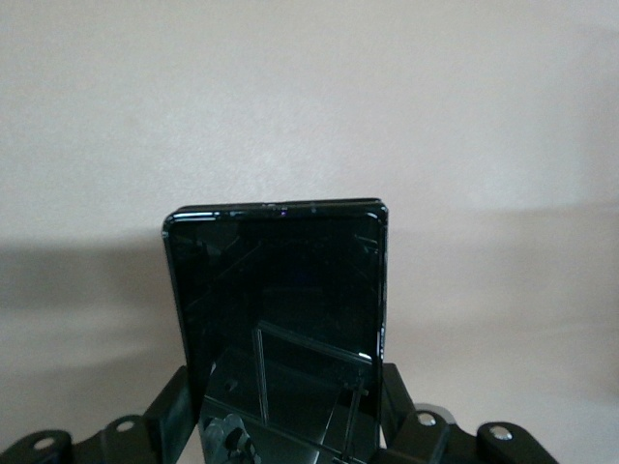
With the surface at (x=6, y=222) as zero, what's the depth of the surface at (x=488, y=332) (cm)? Answer in JSON.
Answer:
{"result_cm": 10.2}
How far does the long black slab phone at pixel (x=280, y=309) lie from the point of view of this shot (cm)? Answer in JSON.
Answer:
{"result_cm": 12.5}
I want to know how far the surface at (x=499, y=69) is from the camera. [cm] Answer in JSON.
Answer:
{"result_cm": 26.1}
